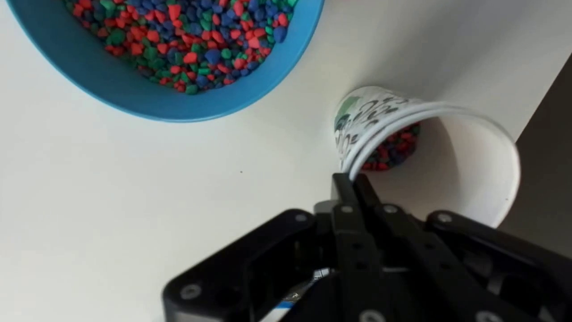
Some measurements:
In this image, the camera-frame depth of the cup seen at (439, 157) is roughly twenty-two centimetres.
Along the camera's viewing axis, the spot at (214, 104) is twenty-two centimetres out.
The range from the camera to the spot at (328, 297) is eight centimetres.
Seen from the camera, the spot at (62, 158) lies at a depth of twenty-eight centimetres.
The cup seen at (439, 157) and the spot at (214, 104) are fifteen centimetres apart.
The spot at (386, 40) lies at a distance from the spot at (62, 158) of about twenty-nine centimetres.
